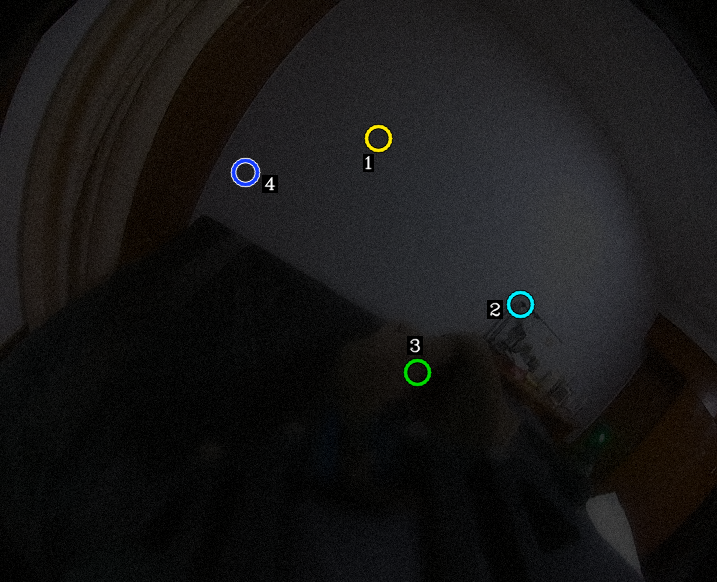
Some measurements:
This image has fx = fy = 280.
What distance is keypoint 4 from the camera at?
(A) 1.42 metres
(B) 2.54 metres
(A) 1.42 metres
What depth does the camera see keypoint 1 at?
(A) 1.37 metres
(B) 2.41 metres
(A) 1.37 metres
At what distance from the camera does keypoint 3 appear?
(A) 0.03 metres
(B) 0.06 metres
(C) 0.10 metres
(C) 0.10 metres
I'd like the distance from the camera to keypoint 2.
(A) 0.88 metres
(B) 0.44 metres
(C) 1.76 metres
(C) 1.76 metres
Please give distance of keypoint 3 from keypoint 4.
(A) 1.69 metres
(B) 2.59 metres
(A) 1.69 metres
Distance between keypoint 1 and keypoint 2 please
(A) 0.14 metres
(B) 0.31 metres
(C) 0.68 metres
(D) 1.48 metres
(D) 1.48 metres
